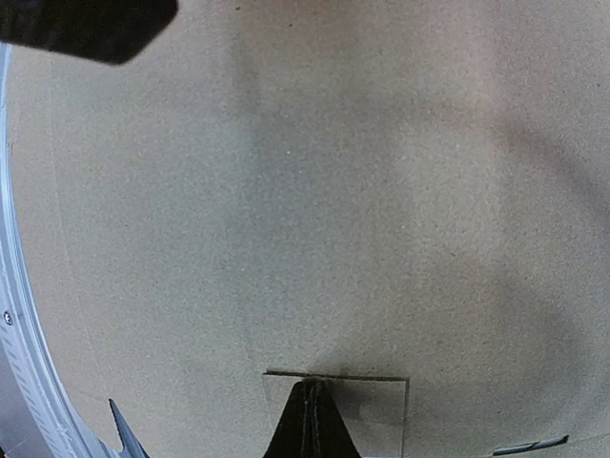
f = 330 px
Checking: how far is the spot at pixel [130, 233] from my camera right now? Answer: 0.101m
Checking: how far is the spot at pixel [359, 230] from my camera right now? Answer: 0.080m
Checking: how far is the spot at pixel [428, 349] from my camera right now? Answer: 0.080m
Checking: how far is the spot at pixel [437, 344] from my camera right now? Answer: 0.079m
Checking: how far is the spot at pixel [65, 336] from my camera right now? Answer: 0.129m
